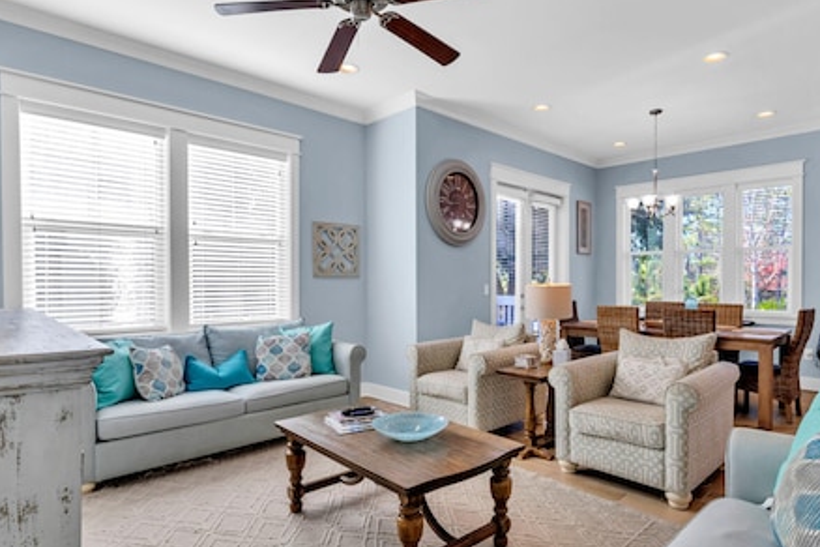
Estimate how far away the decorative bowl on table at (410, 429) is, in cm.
247.9
